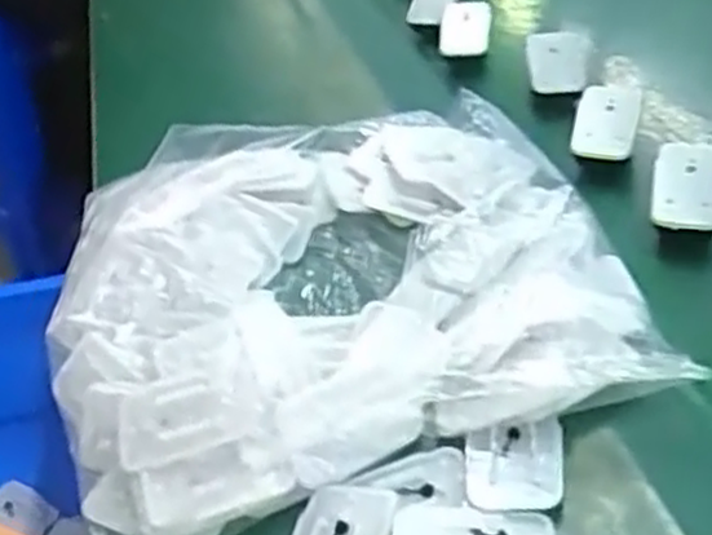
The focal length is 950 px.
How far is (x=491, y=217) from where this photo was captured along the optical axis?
546 millimetres

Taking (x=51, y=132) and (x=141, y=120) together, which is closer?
(x=141, y=120)

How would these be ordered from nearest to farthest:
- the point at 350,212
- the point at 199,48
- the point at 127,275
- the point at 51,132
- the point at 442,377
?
1. the point at 442,377
2. the point at 127,275
3. the point at 350,212
4. the point at 199,48
5. the point at 51,132

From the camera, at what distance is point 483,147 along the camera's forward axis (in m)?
0.625

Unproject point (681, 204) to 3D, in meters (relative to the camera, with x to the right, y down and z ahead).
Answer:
(0.196, -0.038, 0.564)

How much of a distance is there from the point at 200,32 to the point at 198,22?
0.015m

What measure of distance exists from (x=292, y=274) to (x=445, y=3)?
13.39 inches

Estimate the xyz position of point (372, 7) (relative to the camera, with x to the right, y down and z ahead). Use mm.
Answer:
(17, -271, 970)

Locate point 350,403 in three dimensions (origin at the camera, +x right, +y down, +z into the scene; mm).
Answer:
(-2, 64, 451)

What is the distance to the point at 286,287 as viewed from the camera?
58.4 centimetres

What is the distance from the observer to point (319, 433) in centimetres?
44.6

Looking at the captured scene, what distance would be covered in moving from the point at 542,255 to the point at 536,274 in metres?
0.014

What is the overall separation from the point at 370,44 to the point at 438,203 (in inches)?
15.26

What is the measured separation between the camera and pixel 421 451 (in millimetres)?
461

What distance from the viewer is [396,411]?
456 mm

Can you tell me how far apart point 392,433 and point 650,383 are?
125 millimetres

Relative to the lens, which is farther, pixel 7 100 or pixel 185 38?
pixel 7 100

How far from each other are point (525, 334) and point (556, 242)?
0.249ft

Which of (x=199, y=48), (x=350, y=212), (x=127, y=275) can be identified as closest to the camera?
(x=127, y=275)

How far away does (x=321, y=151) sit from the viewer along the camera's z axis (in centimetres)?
66.1

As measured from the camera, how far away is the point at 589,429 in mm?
471

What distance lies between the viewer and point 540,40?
2.399 feet

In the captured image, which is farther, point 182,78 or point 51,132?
point 51,132
